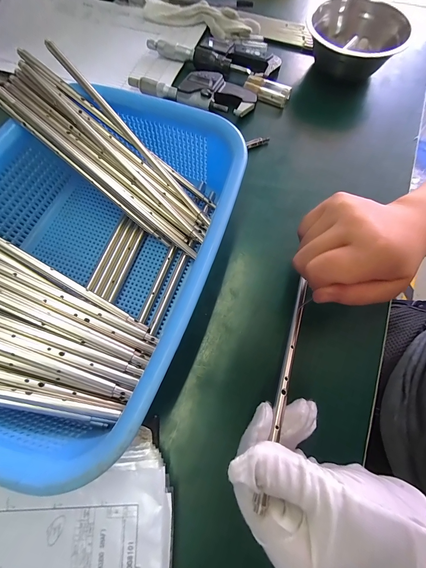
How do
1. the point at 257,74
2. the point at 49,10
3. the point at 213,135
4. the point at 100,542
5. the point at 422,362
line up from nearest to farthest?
the point at 100,542 < the point at 213,135 < the point at 422,362 < the point at 257,74 < the point at 49,10

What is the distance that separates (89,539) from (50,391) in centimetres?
10.1

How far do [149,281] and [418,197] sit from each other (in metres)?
0.237

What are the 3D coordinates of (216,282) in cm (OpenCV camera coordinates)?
(0.3, -0.2, 24.8)

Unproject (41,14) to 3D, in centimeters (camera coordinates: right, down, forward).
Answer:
(-25.5, -40.2, 38.5)

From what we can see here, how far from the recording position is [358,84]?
0.338 metres

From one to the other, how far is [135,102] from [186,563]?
1.189 ft

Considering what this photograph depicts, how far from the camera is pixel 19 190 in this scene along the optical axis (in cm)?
24.5

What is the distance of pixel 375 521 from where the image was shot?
12.9cm

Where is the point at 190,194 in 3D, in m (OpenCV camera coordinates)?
(-0.022, -0.090, 0.262)

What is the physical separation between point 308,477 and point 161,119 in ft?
0.956

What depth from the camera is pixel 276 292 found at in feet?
0.821

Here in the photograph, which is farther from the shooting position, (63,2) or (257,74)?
(63,2)

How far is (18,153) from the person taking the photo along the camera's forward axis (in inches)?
9.16

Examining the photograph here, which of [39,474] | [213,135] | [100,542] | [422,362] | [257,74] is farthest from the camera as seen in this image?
[257,74]

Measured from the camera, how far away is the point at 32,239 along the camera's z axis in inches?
10.20

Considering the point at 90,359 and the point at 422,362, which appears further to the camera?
the point at 422,362

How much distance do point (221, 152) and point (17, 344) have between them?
224mm

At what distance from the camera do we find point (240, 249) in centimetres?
26.3

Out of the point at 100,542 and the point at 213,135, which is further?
the point at 213,135

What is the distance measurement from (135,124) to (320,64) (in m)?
0.265

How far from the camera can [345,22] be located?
0.345 m

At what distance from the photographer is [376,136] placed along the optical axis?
32.5 centimetres
